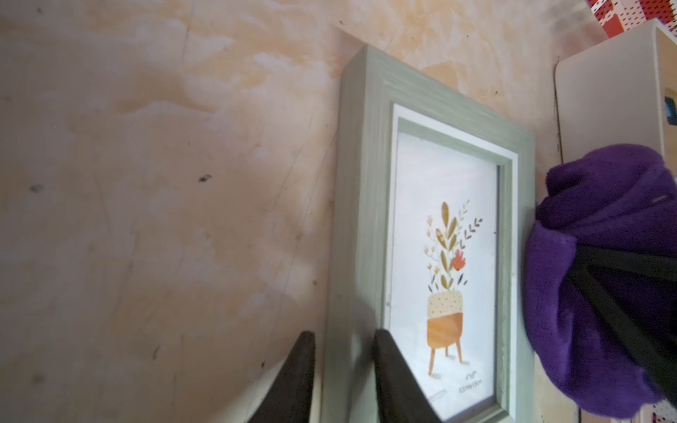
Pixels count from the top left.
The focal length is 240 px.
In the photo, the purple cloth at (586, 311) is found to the right of the gripper.
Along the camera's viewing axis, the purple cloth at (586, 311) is 14.2 centimetres out.
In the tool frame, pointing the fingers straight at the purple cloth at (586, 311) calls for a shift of 14.9 centimetres to the right and 2.8 centimetres down.
